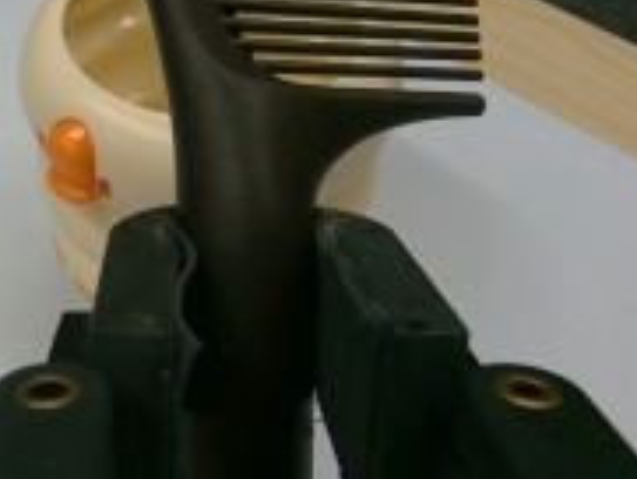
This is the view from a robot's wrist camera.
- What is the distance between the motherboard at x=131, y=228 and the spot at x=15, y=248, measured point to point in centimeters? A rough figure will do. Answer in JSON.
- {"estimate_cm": null}
